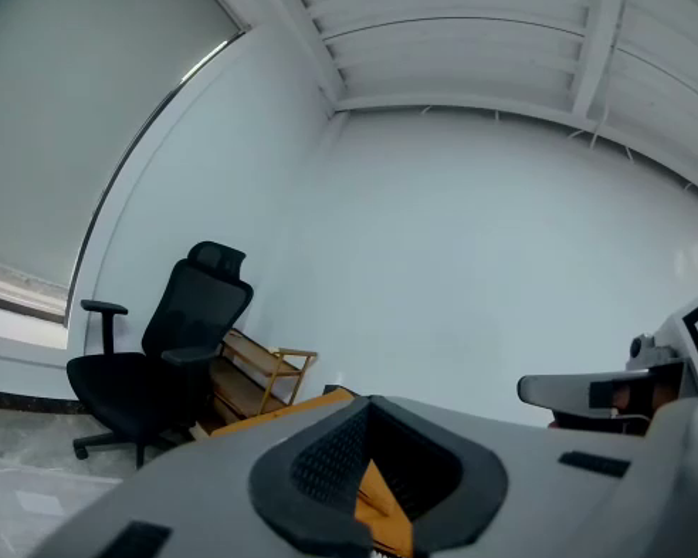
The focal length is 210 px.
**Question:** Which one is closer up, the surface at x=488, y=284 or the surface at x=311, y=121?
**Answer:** surface at x=488, y=284

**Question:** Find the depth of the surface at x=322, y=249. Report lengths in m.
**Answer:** 1.38

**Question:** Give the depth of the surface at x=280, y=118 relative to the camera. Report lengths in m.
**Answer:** 1.31

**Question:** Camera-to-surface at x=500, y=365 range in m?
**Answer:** 0.81

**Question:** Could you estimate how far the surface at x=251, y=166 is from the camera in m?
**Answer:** 1.25

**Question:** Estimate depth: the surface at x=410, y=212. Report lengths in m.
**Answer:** 1.23

